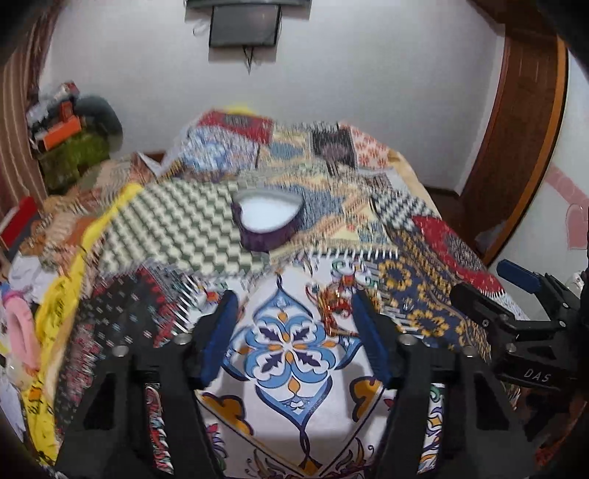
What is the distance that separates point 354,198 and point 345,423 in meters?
0.299

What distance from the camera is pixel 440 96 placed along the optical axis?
4.038 ft

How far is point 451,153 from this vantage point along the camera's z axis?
1587 mm

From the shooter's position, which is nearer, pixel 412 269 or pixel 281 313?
pixel 281 313

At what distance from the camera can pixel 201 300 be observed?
20.4 cm

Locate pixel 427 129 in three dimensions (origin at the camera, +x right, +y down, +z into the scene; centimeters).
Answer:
(106.9, -86.5, 144.3)

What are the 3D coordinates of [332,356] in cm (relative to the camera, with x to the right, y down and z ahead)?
(2.7, 8.4, 14.3)

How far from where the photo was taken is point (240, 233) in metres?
0.266

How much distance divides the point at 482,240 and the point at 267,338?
1.749 meters

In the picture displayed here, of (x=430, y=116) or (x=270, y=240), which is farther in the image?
(x=430, y=116)

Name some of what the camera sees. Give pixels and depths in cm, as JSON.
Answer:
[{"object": "heart-shaped purple tin", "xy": [267, 217], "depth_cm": 28.3}]

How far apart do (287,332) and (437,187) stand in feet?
7.433

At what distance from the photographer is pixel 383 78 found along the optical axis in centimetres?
117.1

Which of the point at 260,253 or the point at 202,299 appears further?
the point at 260,253

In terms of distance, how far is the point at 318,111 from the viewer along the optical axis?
1.331 m

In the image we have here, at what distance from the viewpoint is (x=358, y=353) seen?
14.5 cm

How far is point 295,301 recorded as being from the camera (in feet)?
0.617

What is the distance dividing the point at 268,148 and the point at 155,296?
56.4 cm
